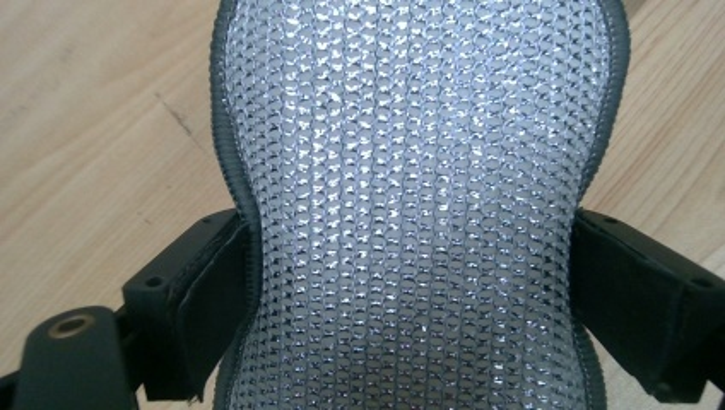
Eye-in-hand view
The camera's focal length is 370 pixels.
- the surface at (500, 122) distance from lens: 7.5 cm
- the surface at (570, 304) depth estimate: 8.2 cm
- the surface at (601, 292) depth from viewpoint: 7.6 cm
- depth to the surface at (236, 50): 7.7 cm
- dist the surface at (500, 122) to the surface at (616, 82): 2.6 cm
- sensor-to-surface at (616, 82) distance: 7.6 cm
- the surface at (341, 313) depth: 7.8 cm
- dist the surface at (601, 292) to the surface at (41, 269): 23.1 cm
